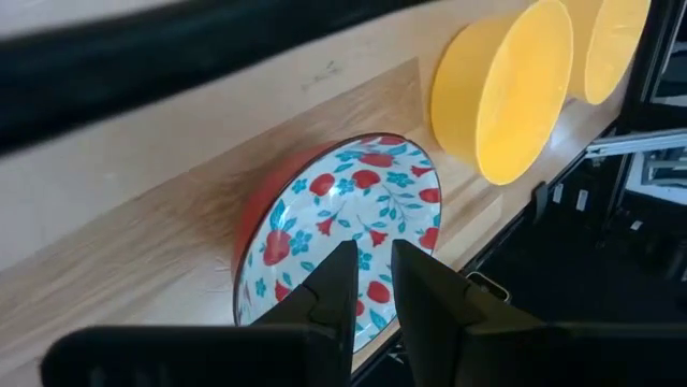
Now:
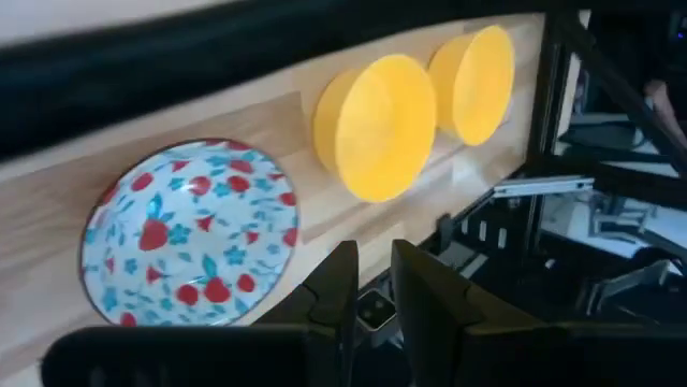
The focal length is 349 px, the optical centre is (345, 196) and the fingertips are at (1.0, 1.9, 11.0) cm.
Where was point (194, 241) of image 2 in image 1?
[315, 247]
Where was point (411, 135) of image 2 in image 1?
[536, 99]
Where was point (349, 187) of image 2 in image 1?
[481, 169]
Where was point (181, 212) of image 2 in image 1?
[303, 216]
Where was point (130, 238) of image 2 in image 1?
[256, 254]
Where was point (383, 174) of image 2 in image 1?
[504, 148]
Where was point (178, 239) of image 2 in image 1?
[300, 247]
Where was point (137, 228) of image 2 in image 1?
[263, 242]
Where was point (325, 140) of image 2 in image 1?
[455, 115]
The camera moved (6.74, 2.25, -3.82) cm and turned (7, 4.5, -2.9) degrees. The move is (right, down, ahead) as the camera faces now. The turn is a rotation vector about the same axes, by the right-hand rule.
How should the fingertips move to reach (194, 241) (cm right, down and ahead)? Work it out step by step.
Same point in image 1: (315, 247)
Lens distortion: small
With the camera's turn undone = (315, 247) rotated by (-7, -4.5, 2.9) degrees = (282, 290)
Disparity in x = 282 − 194 = 88 px
Pixels from centre = 282 − 345 = -63 px
Depth = (focal length × move right − pixels from centre × move ahead) ÷ disparity = (349 × 6.74 − (-63) × (-3.82)) ÷ 88 = (2352.26 − 240.66) ÷ 88 = 2111.6 ÷ 88 = 24.0 cm
Right of the camera = (x − centre x) × depth ÷ focal length = (194 − 345) × 24.0 ÷ 349 = -10.4 cm
Down from the camera = (y − centre y) × depth ÷ focal length = (241 − 196) × 24.0 ÷ 349 = 3.1 cm
Offset = (right, down, depth) − fingertips = (-10.4, 3.1, 24.0) − (1.0, 1.9, 11.0) = (-11.4, 1.2, 13.0) cm
Between the fingers? no
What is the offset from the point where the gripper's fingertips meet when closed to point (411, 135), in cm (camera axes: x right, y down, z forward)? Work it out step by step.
Same point in image 1: (536, 99)
Lens distortion: small
With the camera's turn undone = (536, 99) rotated by (-7, -4.5, 2.9) degrees = (501, 155)
Disparity in x = 501 − 411 = 90 px
Pixels from centre = 501 − 345 = 156 px
Depth = (focal length × move right − pixels from centre × move ahead) ÷ disparity = (349 × 6.74 − 156 × (-3.82)) ÷ 90 = (2352.26 − (-595.92)) ÷ 90 = 2948.18 ÷ 90 = 32.8 cm
Right of the camera = (x − centre x) × depth ÷ focal length = (411 − 345) × 32.8 ÷ 349 = 6.2 cm
Down from the camera = (y − centre y) × depth ÷ focal length = (135 − 196) × 32.8 ÷ 349 = -5.7 cm
Offset = (right, down, depth) − fingertips = (6.2, -5.7, 32.8) − (1.0, 1.9, 11.0) = (5.2, -7.6, 21.8) cm
Between the fingers? no
